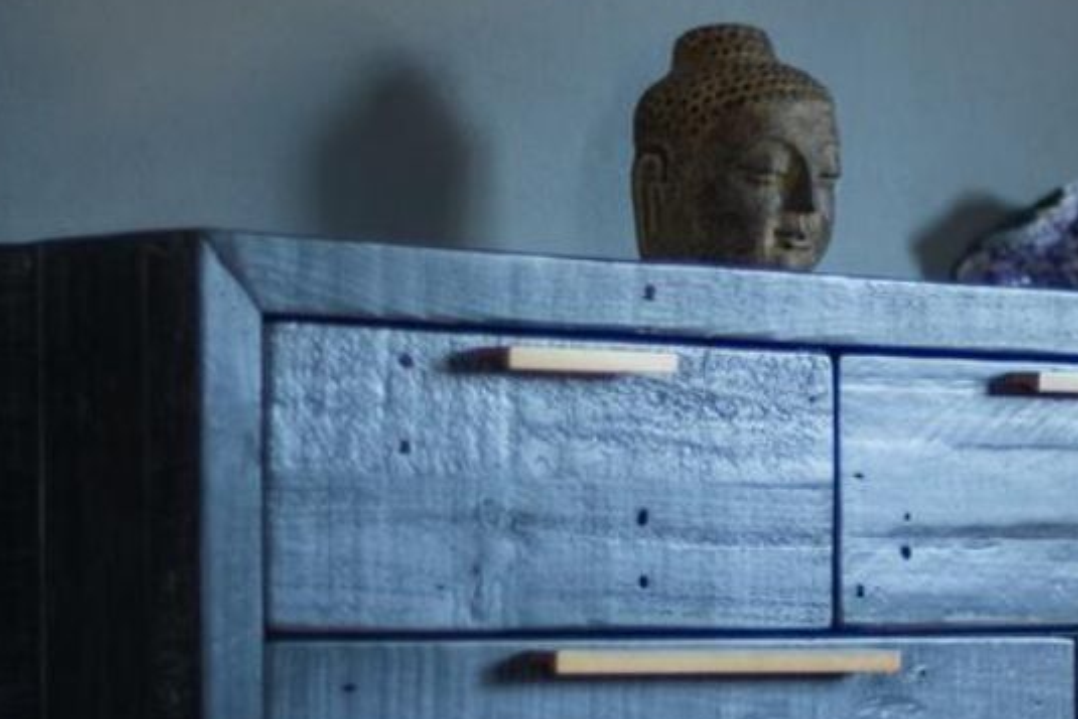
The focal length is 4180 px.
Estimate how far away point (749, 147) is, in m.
2.939
